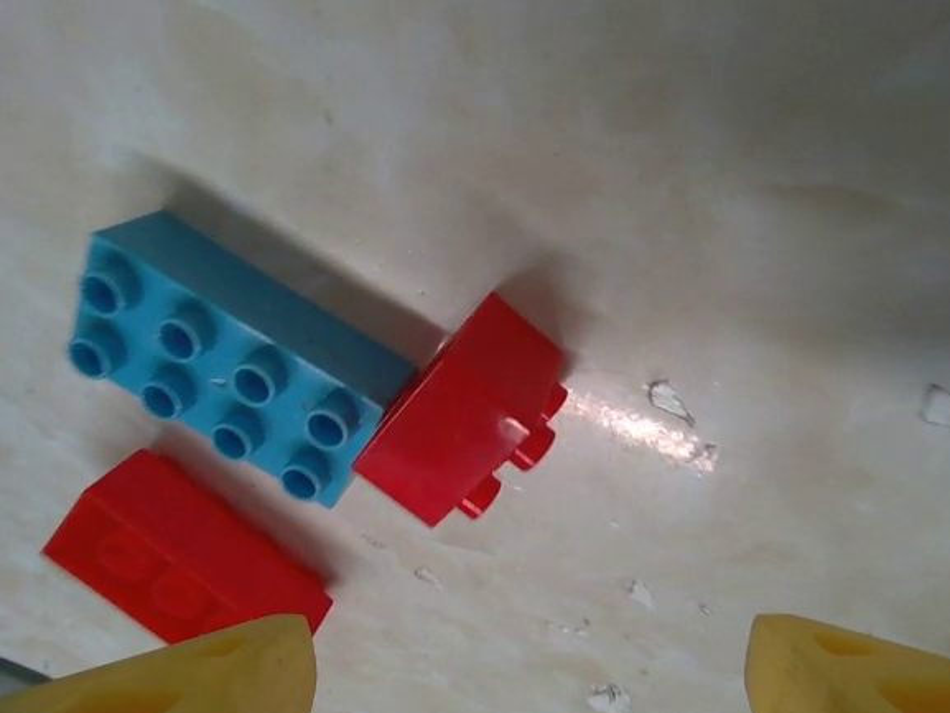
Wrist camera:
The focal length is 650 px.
What lateral offset separates the light blue lego at (224,353) from the gripper's fingertips?
Left 6.0 cm.
Distance from the jaw tips to the light blue lego at (224,353) along the approach axis?
5.0 cm.
Say whether I should move up or down, in my camera's view, to point at the light blue lego at (224,353).
Up.
